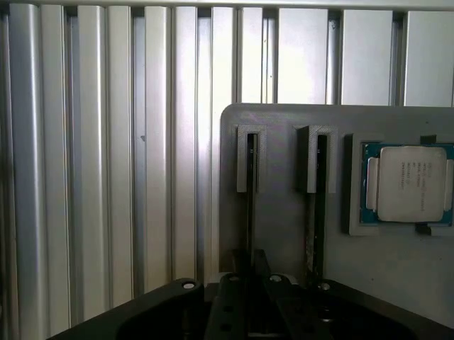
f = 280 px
Width of the processor chip at pixel column 407, row 183 greater than 6 centimetres?
No
From this vantage point, how far off is the ram at pixel column 250, row 205? No need to be exact. Reply in plain English.
15 centimetres or so.
What distance separates the processor chip at pixel column 407, row 183 from the camera? No need to be exact. Reply in plain English.
Looks like 15 centimetres.
